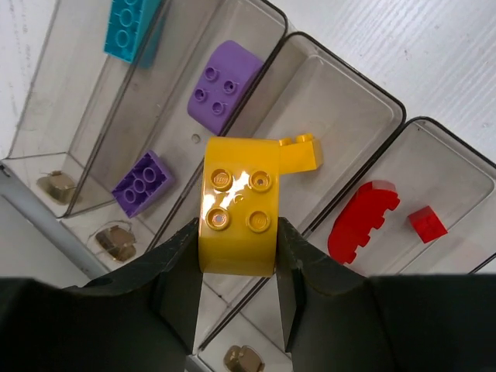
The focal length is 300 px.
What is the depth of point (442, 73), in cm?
19.1
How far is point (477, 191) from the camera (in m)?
0.198
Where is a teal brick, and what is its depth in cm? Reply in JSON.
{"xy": [132, 27], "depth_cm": 23.9}
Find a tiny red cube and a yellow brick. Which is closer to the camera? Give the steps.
Tiny red cube: pixel (428, 223), depth ≈ 19.5 cm
Yellow brick: pixel (236, 213), depth ≈ 12.1 cm
Comparison: 12.1 < 19.5
Closer to the camera: yellow brick
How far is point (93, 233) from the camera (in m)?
0.265
